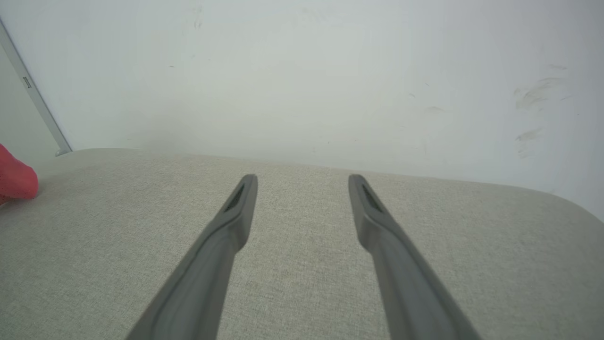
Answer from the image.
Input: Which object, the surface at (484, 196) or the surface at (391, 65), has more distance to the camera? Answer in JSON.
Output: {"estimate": "surface at (391, 65)"}
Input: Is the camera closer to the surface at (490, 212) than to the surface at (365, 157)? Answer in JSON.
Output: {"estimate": true}
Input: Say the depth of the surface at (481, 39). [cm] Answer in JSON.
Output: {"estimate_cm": 43.0}
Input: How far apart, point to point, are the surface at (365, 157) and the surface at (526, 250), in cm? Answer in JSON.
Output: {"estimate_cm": 38.6}
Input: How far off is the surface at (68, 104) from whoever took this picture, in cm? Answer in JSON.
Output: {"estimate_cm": 77.1}
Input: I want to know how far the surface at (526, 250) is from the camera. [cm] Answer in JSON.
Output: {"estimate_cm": 25.7}
